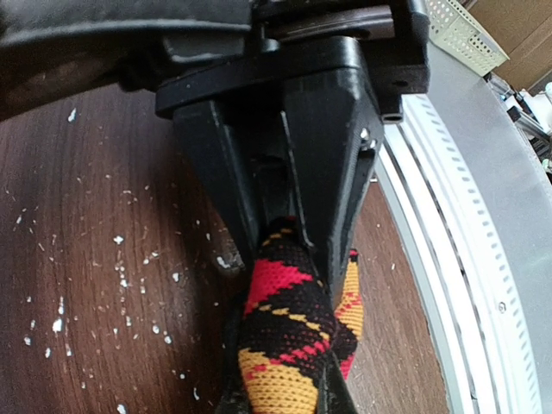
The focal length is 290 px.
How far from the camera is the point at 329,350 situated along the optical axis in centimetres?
7.9

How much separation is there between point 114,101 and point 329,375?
0.161 meters

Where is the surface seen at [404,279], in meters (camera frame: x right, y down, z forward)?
(0.070, 0.038, 0.158)

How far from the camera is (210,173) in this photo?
92 millimetres

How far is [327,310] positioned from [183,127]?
73 mm

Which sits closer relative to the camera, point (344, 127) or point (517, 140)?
point (344, 127)

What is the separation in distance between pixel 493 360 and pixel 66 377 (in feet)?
0.854

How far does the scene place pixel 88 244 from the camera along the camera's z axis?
0.330ft

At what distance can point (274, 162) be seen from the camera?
0.388 feet

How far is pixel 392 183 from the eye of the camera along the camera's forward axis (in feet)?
0.619

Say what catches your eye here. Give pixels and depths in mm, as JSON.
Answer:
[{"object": "argyle sock", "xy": [289, 336], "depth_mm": 74}, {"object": "worktop", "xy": [95, 259], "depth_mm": 100}]

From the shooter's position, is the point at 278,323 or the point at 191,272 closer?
the point at 278,323

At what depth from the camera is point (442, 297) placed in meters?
0.165

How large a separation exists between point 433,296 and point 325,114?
146 mm

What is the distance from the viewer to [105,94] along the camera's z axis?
131 mm

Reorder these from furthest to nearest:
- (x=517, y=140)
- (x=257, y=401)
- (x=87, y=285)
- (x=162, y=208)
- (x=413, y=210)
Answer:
(x=517, y=140)
(x=413, y=210)
(x=162, y=208)
(x=87, y=285)
(x=257, y=401)

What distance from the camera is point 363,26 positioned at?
2.58 inches

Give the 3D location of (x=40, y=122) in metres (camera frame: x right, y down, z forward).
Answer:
(-0.127, -0.048, 0.109)
